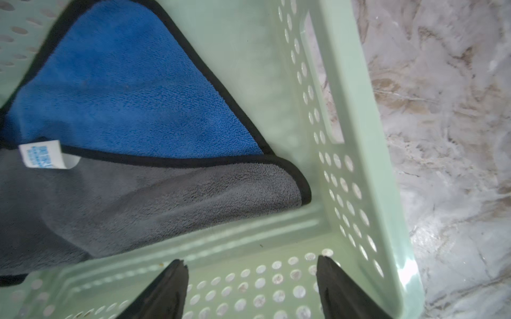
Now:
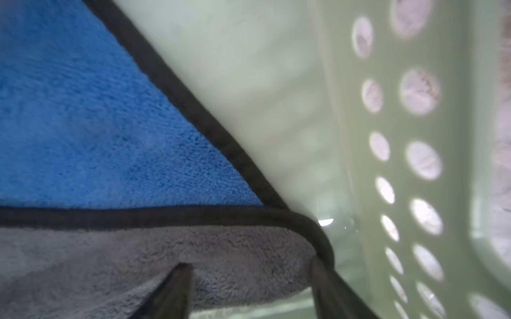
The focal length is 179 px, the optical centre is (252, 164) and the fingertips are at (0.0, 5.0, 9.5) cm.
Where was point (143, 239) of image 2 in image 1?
[203, 173]
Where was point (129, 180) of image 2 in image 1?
[199, 140]
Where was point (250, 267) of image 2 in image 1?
[257, 186]
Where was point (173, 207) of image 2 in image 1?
[218, 157]
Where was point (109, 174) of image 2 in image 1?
[189, 137]
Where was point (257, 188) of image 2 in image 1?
[261, 146]
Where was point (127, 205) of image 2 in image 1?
[195, 155]
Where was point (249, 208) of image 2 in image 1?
[257, 156]
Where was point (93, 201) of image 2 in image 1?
[178, 153]
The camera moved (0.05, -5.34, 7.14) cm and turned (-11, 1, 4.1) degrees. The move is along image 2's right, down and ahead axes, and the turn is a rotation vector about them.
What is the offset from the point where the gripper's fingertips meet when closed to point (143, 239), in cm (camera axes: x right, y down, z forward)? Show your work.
In image 1: (203, 173)
Lens distortion: small
Corrected for the turn = (203, 173) rotated by (11, -1, -4.1) degrees = (199, 142)
Parallax in y = 142 − 239 = -97 px
Pixels from centre = 142 − 164 = -22 px
Depth = (focal length × move down − pixels from centre × move ahead) / parallax = (179 × (-5.34) − (-22) × 7.14) / (-97) = (-955.86 − (-157.08)) / (-97) = -798.78 / (-97) = 8.2 cm
Right of the camera ≈ -5.0 cm
Down from the camera ≈ 3.2 cm
Offset = (right, down, depth) − fingertips = (-5.0, 3.2, 8.2) − (0.0, 5.0, 9.5) = (-5.0, -1.8, -1.3) cm
Would the fingertips close on that exact spot? no
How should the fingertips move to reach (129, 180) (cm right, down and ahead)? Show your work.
In image 1: (199, 140)
Lens distortion: small
Corrected for the turn = (199, 140) rotated by (11, -1, -4.1) degrees = (190, 108)
Parallax in y = 108 − 180 = -72 px
Pixels from centre = 108 − 164 = -56 px
Depth = (focal length × move down − pixels from centre × move ahead) / parallax = (179 × (-5.34) − (-56) × 7.14) / (-72) = (-955.86 − (-399.84)) / (-72) = -556.02 / (-72) = 7.7 cm
Right of the camera = (x − centre x) × depth / focal length = (129 − 252) × 7.7 / 179 = -5.3 cm
Down from the camera = (y − centre y) × depth / focal length = (180 − 164) × 7.7 / 179 = 0.7 cm
Offset = (right, down, depth) − fingertips = (-5.3, 0.7, 7.7) − (0.0, 5.0, 9.5) = (-5.3, -4.3, -1.8) cm
Would the fingertips close on that exact spot? no
